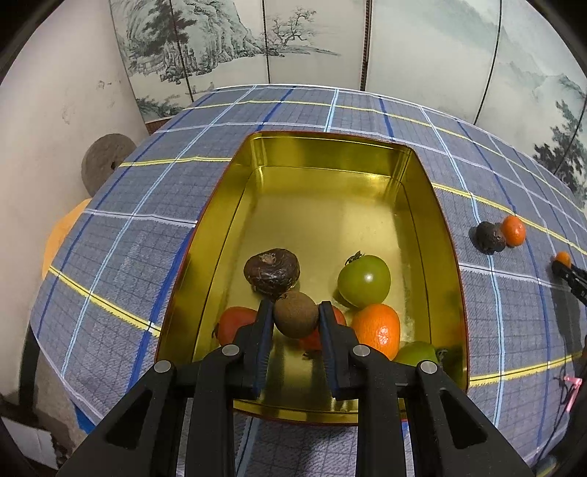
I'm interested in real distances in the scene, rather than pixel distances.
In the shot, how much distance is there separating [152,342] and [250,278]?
10.2 centimetres

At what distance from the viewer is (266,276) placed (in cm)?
14.4

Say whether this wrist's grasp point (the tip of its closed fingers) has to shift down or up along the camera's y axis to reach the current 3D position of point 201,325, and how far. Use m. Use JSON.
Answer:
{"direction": "down", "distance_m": 0.023}

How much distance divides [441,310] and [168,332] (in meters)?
0.18

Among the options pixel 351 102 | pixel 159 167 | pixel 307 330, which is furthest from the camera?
pixel 351 102

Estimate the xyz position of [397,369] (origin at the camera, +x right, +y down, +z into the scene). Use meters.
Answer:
(0.038, 0.044, 0.068)

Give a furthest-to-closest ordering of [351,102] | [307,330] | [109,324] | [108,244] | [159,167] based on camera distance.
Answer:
[351,102] → [159,167] → [108,244] → [109,324] → [307,330]

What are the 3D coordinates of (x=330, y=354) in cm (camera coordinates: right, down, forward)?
(1.4, 4.0, 7.8)

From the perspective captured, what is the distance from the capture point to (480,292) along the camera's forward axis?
0.513ft

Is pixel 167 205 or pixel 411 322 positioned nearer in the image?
pixel 411 322

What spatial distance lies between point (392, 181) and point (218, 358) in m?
0.24

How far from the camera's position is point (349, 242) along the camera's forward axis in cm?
19.1

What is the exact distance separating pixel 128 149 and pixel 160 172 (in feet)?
4.45

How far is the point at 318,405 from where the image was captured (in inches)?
4.78

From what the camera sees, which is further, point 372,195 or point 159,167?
point 159,167

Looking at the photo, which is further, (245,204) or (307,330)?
(245,204)

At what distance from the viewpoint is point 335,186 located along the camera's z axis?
22.9 cm

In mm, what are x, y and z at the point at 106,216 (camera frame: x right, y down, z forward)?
(-258, -44, 228)

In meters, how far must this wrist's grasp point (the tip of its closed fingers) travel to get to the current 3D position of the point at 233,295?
0.06

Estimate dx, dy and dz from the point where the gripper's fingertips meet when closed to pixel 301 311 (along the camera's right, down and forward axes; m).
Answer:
(0.004, -0.004, -0.023)

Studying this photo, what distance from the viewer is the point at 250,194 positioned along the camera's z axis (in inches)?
8.84

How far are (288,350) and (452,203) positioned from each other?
0.799 ft

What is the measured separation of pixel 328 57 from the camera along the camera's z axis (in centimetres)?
64.0

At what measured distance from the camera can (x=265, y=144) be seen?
22.1 centimetres

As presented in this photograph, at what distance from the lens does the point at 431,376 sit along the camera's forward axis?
0.187 feet

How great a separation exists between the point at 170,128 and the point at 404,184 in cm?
42.8

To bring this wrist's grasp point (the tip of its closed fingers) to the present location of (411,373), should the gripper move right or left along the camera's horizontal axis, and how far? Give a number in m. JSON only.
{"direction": "right", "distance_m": 0.043}
